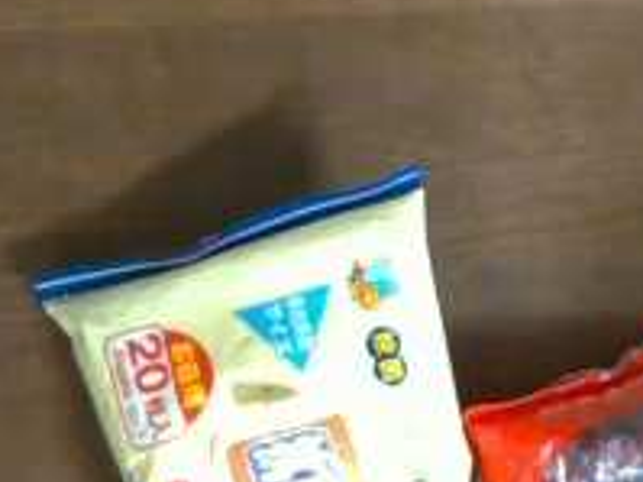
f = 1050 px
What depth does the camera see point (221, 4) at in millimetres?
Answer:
402 millimeters
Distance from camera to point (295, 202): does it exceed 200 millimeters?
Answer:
yes
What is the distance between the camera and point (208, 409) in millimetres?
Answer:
353 millimeters
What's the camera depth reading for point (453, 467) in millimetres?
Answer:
364 millimeters
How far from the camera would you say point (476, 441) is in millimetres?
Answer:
372 millimeters
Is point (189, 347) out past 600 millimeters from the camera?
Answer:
no
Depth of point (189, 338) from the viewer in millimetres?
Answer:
358 millimeters
